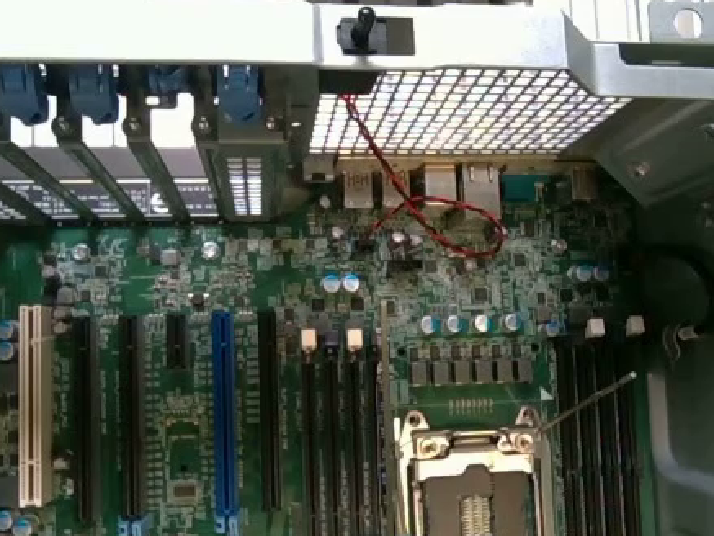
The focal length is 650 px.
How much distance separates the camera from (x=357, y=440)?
0.962 feet

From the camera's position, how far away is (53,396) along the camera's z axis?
0.279m

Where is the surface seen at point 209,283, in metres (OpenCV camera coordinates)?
(-0.068, 0.007, 0.298)

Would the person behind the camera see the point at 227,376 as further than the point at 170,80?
Yes

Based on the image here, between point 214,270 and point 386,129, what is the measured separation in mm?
106

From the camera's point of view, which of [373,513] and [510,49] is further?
[373,513]

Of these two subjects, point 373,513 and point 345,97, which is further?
point 373,513

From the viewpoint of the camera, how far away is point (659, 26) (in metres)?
0.193

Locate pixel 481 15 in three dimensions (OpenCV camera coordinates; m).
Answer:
(0.031, -0.064, 0.168)

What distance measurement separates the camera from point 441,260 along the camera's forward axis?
1.034 ft

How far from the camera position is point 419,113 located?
0.784ft

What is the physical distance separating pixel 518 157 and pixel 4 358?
0.242m

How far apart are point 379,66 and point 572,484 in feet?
0.759

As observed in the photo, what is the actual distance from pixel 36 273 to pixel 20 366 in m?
0.045

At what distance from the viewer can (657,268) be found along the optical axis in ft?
1.025

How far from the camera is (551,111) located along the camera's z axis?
0.241m

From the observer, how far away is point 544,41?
0.556 feet

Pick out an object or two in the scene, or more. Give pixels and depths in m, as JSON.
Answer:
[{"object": "CPU socket", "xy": [476, 510], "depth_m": 0.297}]
